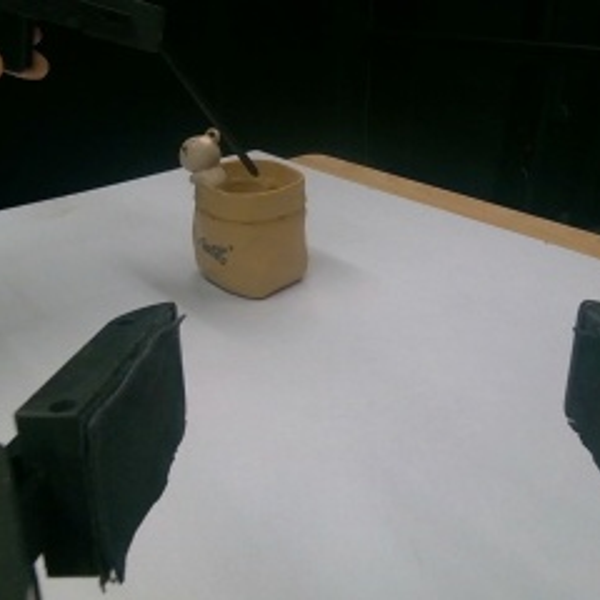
1. How much jaw opening does the small tan pot at column 248, row 226 require? Use m. Format: JSON
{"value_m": 0.076}
